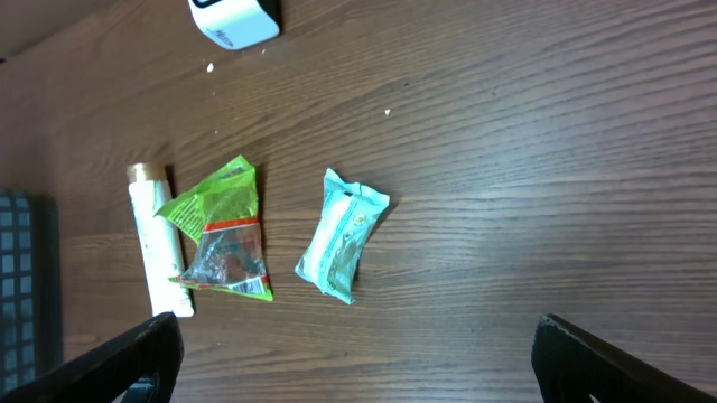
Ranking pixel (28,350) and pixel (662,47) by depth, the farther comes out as pixel (28,350).
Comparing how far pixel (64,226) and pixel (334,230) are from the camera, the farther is pixel (64,226).
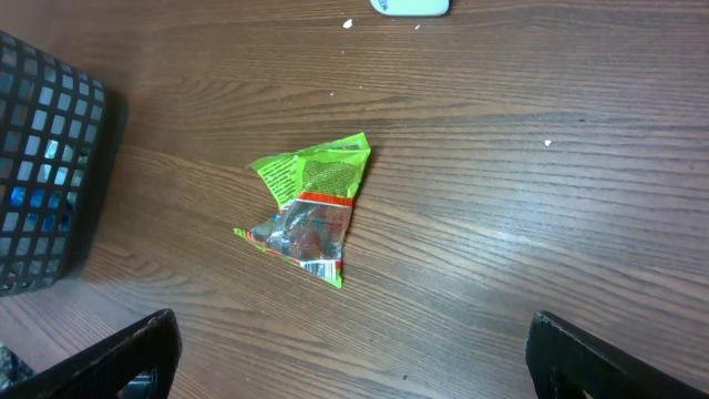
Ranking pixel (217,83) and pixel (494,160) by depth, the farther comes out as pixel (217,83).
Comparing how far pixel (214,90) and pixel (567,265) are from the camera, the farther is pixel (214,90).
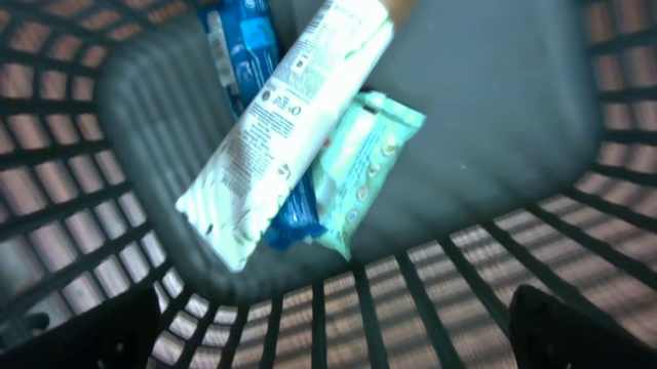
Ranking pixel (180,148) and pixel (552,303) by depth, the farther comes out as pixel (180,148).
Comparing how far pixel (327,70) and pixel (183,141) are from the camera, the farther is pixel (183,141).
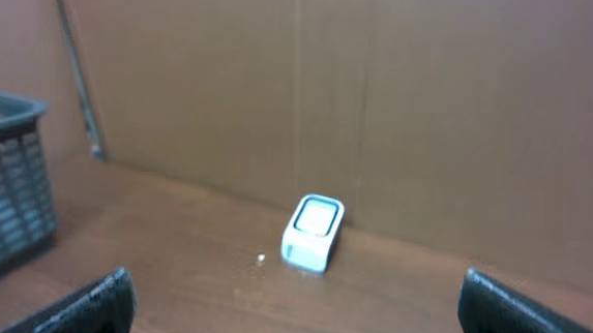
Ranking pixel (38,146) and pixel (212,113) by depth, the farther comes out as pixel (212,113).
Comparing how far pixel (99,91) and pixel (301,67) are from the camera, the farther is pixel (99,91).
